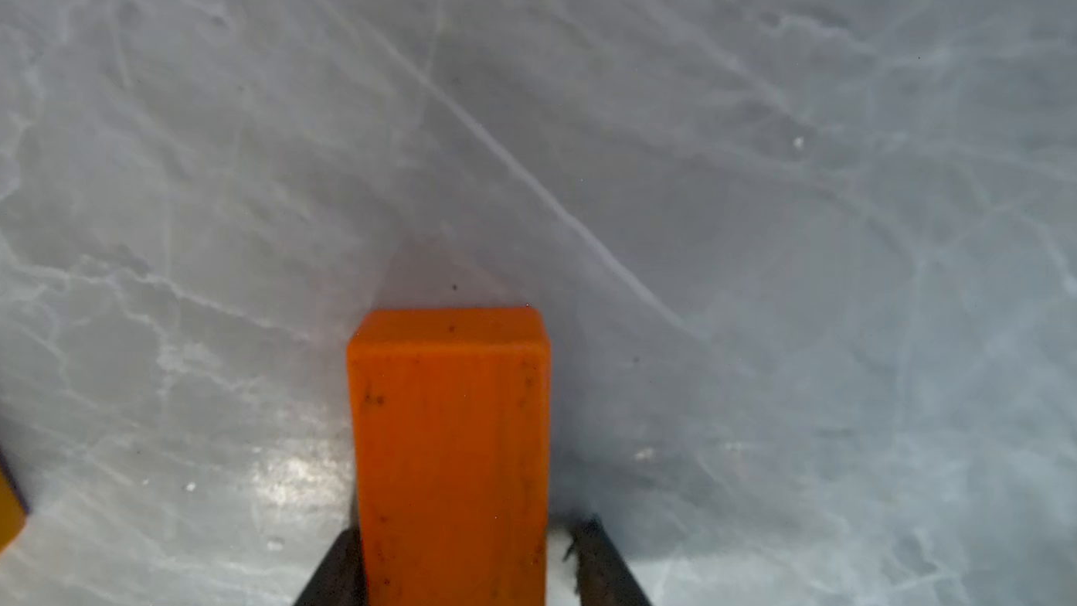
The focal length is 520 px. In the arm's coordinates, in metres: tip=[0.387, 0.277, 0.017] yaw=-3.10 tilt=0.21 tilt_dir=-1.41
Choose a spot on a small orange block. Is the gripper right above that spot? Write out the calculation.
Small orange block: pixel (449, 419)
Where the gripper would land: (477, 558)
Error right in the image ≈ -0.004 m
Error up in the image ≈ 0.033 m
Image right, in the arm's axes = (cos(yaw), sin(yaw)) = (cos(-3.10), sin(-3.10)) = (-0.999, -0.042)
Image up, in the arm's axes = (-sin(yaw), cos(yaw)) = (0.042, -0.999)
Move = error right × image right + error up × image up = -0.004 × (-0.999, -0.042) + 0.033 × (0.042, -0.999) = (0.005, -0.033) m
Target = tip + move = (0.387, 0.277) + (0.005, -0.033) = (0.392, 0.244) m
Length of the move = √(0.005² + (-0.033)²) = 0.033 m
Lined up (within 0.02 m)? 0.033 ≥ 0.02, so no
